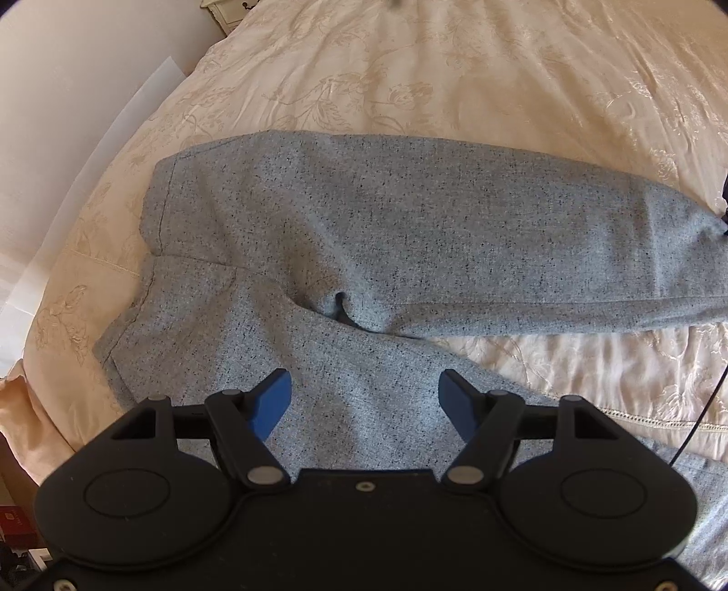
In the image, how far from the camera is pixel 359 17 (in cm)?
46.3

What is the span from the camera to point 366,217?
0.316 m

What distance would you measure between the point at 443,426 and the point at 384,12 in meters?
0.650

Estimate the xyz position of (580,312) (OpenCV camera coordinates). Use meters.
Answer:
(0.182, 0.015, 0.245)

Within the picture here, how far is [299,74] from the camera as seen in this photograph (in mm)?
421

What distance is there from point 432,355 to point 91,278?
1.610 ft

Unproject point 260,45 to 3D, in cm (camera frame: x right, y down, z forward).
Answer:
(-20.4, -48.6, 50.1)

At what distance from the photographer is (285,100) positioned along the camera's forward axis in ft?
1.330

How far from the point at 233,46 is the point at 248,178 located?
47.7cm

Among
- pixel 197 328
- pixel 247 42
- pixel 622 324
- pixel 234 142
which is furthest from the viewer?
pixel 247 42

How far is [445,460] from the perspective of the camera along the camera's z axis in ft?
0.768

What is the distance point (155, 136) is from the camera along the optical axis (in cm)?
45.6

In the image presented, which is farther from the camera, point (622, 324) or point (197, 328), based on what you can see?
point (197, 328)

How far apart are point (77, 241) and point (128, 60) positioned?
1095mm

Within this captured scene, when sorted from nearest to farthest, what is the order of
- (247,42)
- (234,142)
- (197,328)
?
(197,328)
(234,142)
(247,42)

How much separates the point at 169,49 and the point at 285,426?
165.4 cm

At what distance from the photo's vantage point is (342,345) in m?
0.260

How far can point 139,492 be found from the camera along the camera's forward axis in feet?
0.152

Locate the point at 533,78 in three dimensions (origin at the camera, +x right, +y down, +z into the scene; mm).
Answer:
(218, -283, 334)

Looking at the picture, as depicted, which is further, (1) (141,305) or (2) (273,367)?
(1) (141,305)

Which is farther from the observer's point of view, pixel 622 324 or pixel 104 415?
pixel 104 415

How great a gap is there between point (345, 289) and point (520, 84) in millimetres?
342

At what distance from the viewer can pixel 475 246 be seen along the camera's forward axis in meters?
0.282
